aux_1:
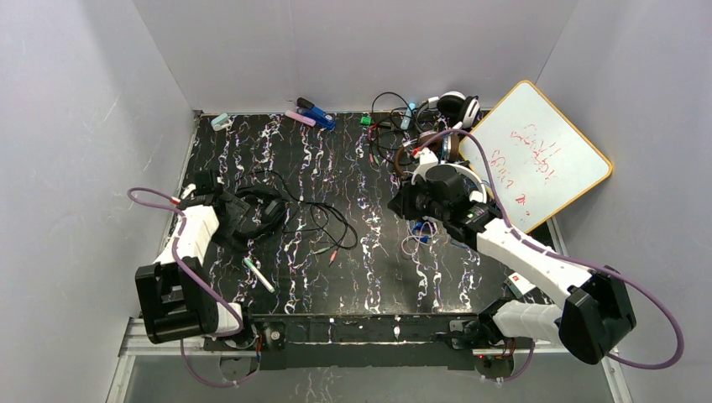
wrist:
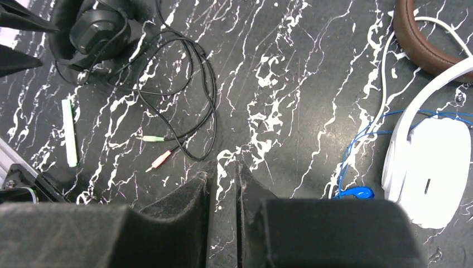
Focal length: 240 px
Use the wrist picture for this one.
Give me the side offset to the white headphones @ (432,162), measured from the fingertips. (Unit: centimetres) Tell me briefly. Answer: Roughly 15.1 centimetres right.
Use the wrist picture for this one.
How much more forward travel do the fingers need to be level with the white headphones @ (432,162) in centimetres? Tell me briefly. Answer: Looks like 1.3 centimetres.
